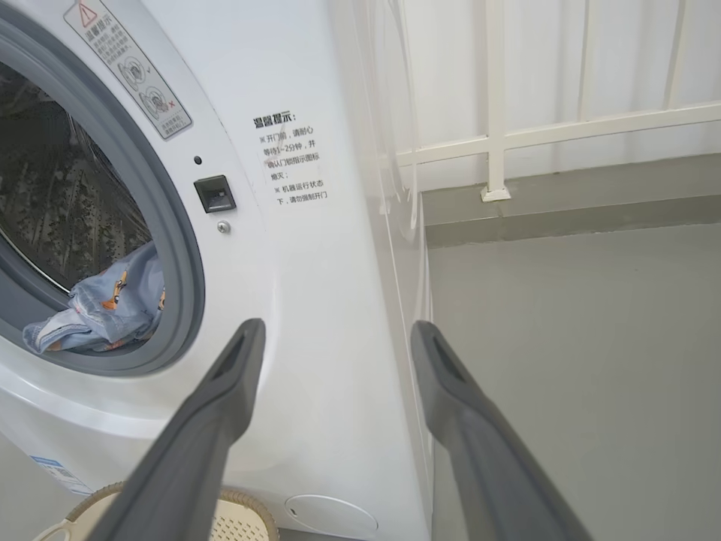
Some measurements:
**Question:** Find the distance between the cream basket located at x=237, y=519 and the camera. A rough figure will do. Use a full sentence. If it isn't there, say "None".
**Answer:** The cream basket located at x=237, y=519 has a depth from the camera of 0.39 m.

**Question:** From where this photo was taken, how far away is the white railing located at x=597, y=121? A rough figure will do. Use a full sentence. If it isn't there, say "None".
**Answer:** Measured from the camera, the white railing located at x=597, y=121 is 0.86 m away.

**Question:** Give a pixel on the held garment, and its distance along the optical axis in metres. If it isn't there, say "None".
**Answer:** None

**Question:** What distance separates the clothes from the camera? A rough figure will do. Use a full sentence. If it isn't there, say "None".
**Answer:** In camera coordinates, the clothes has a depth of 0.34 m.

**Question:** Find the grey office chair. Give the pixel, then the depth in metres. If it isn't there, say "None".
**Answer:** None

